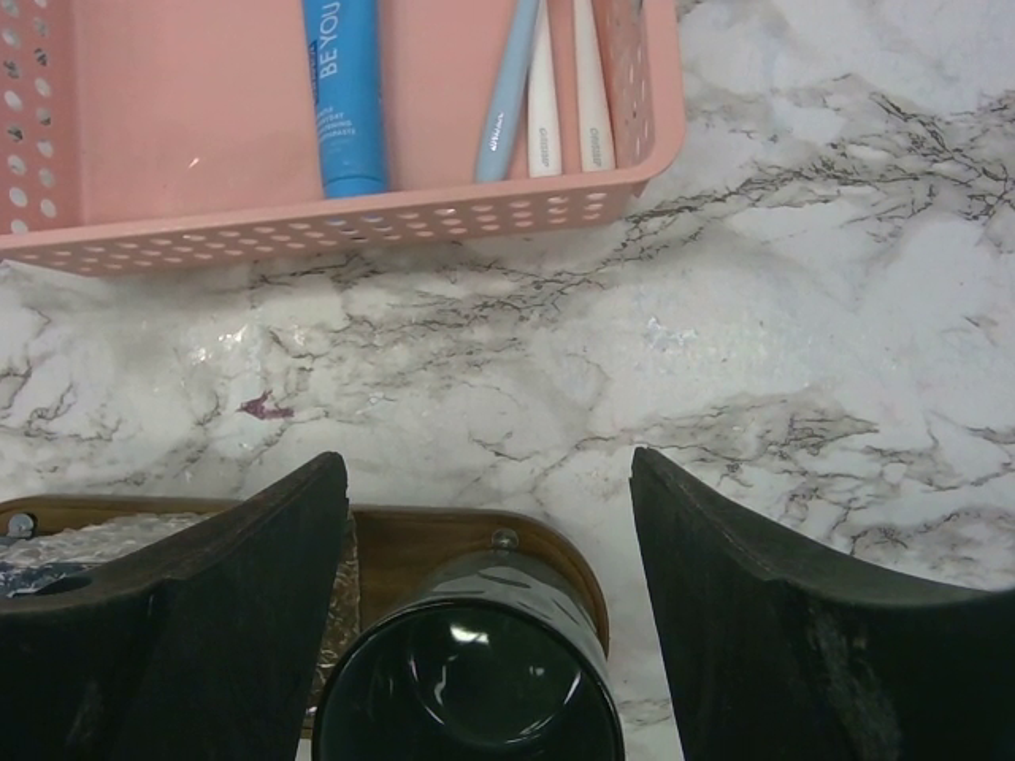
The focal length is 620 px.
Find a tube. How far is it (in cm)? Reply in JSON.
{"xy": [340, 27], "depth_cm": 28.0}
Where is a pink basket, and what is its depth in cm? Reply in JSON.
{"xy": [164, 141], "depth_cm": 30.9}
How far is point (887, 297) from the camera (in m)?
0.28
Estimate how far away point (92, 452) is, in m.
0.31
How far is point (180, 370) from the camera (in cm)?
30.7
